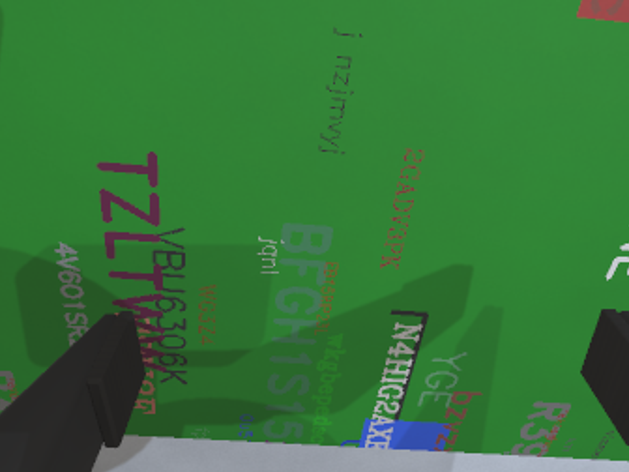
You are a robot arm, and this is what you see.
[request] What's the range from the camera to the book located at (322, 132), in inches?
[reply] It's 3.6 in away.
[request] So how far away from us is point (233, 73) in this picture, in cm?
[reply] The camera is 8.5 cm from point (233, 73).
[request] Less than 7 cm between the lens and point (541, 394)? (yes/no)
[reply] no
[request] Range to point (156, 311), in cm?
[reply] That's 11.5 cm.
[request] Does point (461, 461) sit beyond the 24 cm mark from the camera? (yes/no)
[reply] no
